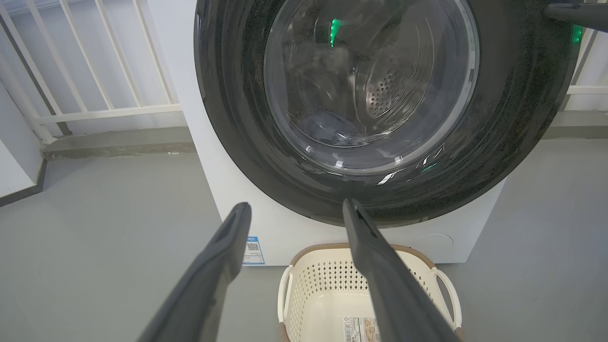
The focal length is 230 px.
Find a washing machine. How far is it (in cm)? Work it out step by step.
Location: (376, 101)
Opposite edges: (191, 132), (543, 132)
Apparent size = 543 − 191 = 352 px
Physical size ≈ 53.7 cm
Distance from the camera = focal length × physical size ÷ apparent size = 230 × 53.7 ÷ 352 = 35.1 cm
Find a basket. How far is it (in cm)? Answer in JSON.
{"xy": [324, 292], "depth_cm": 51.6}
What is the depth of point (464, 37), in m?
0.294
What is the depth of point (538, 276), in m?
0.501
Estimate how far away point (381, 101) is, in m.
0.369
